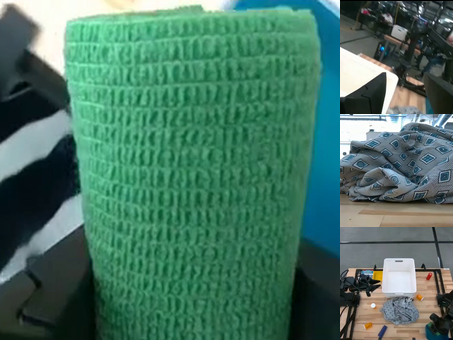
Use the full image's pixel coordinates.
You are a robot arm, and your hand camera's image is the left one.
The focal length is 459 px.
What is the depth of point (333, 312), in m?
0.066
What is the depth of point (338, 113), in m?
0.222
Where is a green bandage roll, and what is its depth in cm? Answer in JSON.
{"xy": [192, 165], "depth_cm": 6.6}
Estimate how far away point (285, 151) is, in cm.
6.8
